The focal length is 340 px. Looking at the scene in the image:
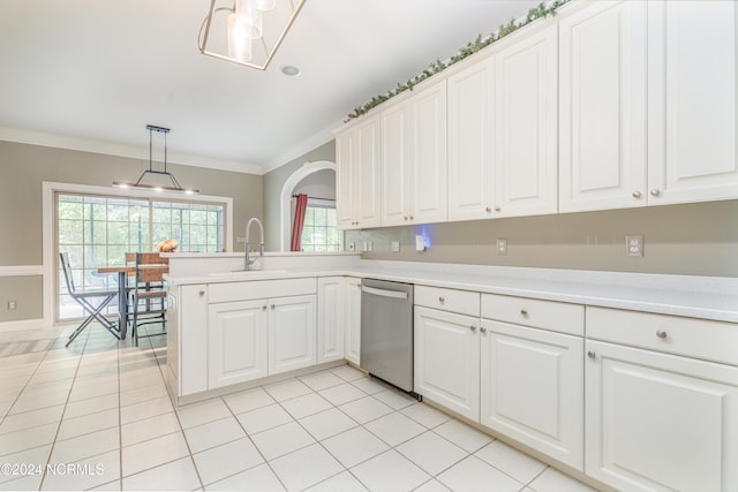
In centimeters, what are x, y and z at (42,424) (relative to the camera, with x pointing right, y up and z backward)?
(-203, -111, -209)

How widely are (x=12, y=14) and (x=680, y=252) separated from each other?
424 centimetres

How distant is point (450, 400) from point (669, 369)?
1152 mm

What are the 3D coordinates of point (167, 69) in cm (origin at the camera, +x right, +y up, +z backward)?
(-174, 152, -290)

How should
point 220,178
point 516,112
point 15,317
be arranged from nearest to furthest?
point 516,112, point 15,317, point 220,178

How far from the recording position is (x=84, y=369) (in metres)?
3.02

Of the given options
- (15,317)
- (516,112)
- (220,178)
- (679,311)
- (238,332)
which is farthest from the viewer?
(220,178)

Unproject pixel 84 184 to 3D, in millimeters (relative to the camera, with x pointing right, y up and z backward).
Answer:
(-4041, 869, -4773)

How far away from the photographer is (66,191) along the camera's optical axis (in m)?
4.70

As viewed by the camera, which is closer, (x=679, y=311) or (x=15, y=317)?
(x=679, y=311)

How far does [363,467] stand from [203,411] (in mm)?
1230

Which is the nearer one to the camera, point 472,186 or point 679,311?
point 679,311

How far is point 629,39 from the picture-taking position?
1576mm

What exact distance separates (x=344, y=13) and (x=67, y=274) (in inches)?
166

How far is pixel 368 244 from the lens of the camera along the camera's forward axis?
371cm

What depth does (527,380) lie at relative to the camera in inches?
66.9

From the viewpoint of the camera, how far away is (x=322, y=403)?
237cm

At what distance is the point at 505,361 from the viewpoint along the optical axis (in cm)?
179

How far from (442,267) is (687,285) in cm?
152

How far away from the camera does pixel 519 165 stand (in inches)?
79.4

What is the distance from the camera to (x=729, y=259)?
1.54 meters

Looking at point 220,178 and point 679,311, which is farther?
point 220,178

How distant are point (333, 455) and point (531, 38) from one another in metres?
2.57
